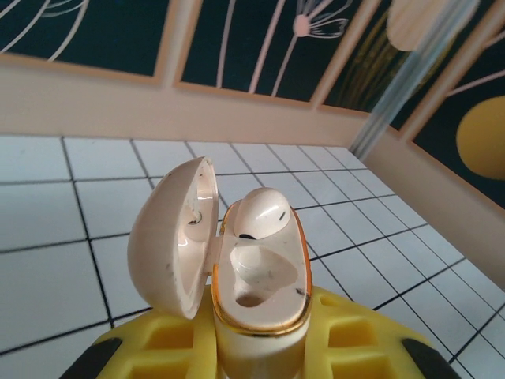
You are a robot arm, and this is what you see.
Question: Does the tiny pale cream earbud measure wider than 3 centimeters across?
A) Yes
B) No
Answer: B) No

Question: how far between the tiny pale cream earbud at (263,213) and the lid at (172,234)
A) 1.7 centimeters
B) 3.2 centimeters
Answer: B) 3.2 centimeters

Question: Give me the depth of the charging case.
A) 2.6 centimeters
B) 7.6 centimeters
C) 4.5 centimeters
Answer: B) 7.6 centimeters

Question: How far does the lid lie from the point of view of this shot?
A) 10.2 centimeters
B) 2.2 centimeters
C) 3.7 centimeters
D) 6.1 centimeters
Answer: D) 6.1 centimeters

